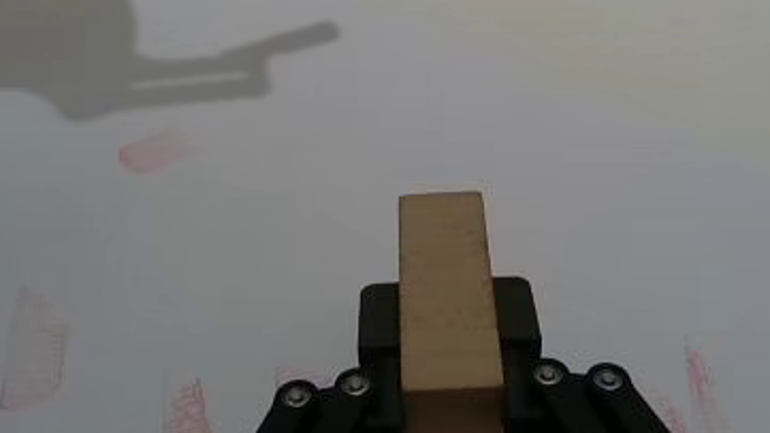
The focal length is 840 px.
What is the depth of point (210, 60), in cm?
26.4
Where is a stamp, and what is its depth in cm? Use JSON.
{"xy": [446, 318], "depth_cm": 15.3}
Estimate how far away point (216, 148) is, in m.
0.238
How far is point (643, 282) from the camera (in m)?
0.206
